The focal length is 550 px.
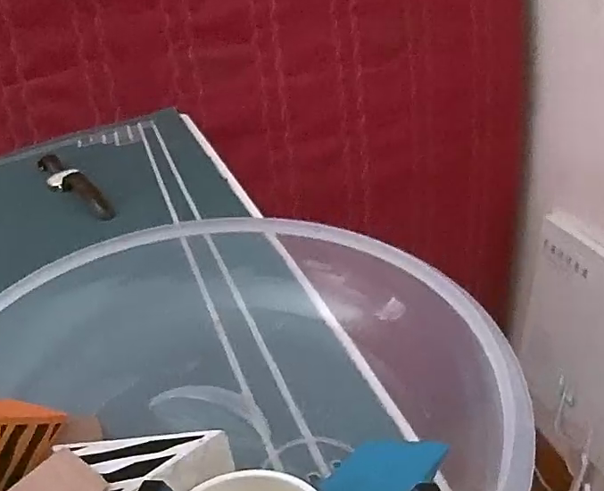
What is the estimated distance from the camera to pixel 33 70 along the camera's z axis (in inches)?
21.90

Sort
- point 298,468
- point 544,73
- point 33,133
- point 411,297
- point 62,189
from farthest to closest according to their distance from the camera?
point 544,73, point 33,133, point 62,189, point 411,297, point 298,468

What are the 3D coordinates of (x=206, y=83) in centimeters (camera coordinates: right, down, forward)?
(-11.0, -19.4, 62.9)

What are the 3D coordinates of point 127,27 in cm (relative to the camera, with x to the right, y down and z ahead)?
(-19.2, -25.5, 57.4)

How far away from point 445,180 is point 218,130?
0.339 meters

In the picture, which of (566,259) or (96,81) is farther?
(566,259)

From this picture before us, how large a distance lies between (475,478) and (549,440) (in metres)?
0.870

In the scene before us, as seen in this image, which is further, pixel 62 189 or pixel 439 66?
pixel 439 66

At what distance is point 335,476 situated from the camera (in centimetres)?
15.3

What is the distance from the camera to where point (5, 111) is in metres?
0.562

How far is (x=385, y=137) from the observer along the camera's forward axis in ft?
2.397

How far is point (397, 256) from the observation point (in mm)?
236

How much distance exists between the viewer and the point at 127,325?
0.250m

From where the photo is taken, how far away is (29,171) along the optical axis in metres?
0.490

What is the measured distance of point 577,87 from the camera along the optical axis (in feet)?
2.283

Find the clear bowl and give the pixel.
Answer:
(500, 362)

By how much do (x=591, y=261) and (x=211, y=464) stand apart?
28.64 inches

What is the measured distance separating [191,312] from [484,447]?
15.6 centimetres
